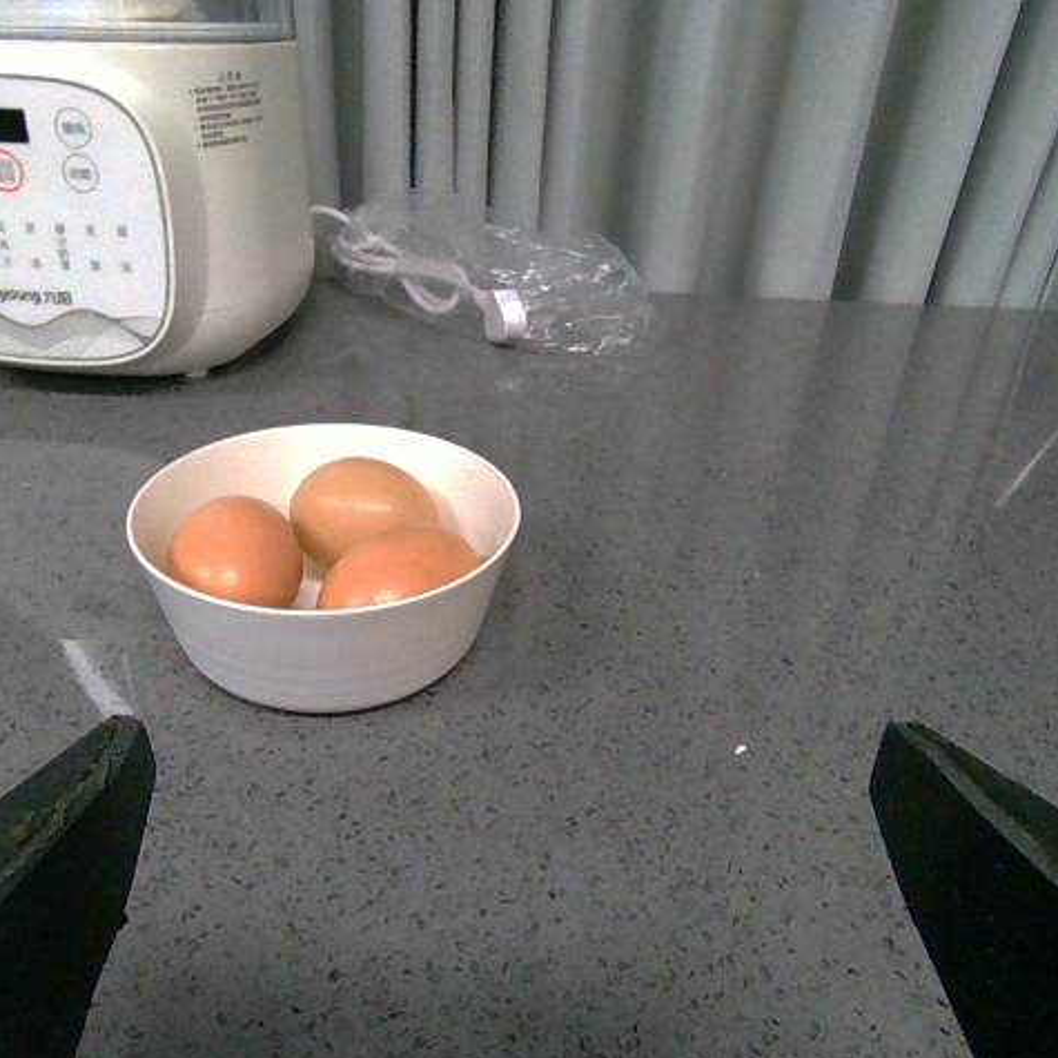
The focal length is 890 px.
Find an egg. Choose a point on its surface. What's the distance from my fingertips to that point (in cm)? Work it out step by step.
Where the fingertips would meet: at (494, 744), depth: about 10.0 cm
Egg: at (232, 551), depth: about 25.9 cm
Forward = object depth - fingertip depth = 25.9 - 10.0 = 15.9 cm
Right of the fingertips: about -6.4 cm
Down from the fingertips: about -2.1 cm
Distance = sqrt(forward^2 + right^2 + down^2) = sqrt(15.9^2 + (-6.4)^2 + (-2.1)^2) = 17.3 cm
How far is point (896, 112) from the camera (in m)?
0.61
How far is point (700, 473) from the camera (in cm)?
40.5
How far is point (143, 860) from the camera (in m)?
0.21
